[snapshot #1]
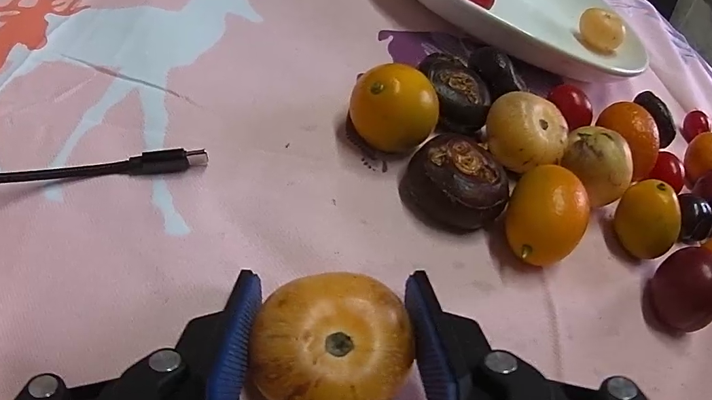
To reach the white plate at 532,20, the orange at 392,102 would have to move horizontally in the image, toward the right.
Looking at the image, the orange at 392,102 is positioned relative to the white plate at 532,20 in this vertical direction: down.
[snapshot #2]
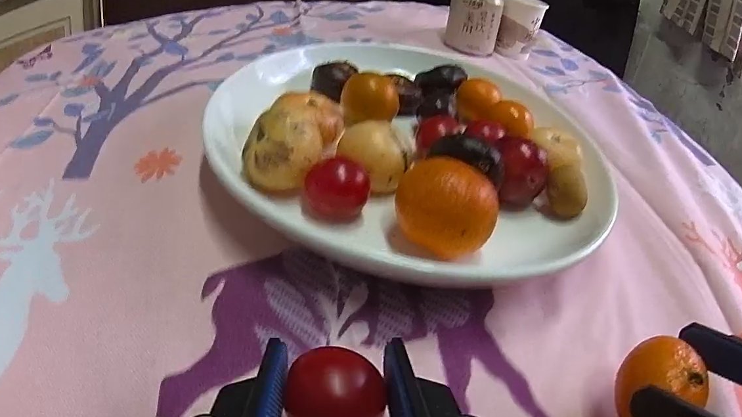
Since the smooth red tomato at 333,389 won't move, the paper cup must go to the left in the image to meet it.
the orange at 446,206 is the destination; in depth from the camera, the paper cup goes closer
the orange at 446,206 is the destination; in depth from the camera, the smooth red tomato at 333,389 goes farther
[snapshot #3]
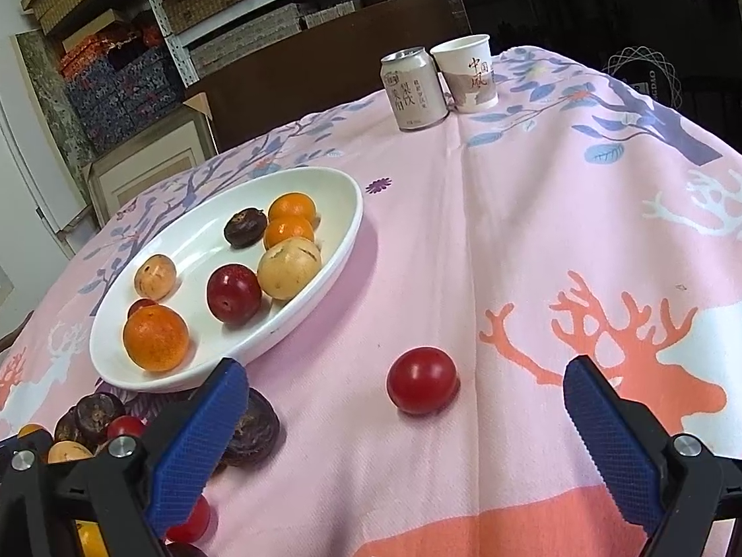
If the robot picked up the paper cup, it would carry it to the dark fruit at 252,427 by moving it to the left in the frame.
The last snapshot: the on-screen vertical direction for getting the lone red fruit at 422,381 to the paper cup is up
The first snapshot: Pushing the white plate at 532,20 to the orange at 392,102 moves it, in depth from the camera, closer
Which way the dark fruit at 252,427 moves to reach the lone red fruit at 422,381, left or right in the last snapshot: right.
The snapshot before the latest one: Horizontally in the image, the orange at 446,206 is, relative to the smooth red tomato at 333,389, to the right.
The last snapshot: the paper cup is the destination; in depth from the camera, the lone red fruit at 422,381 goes farther
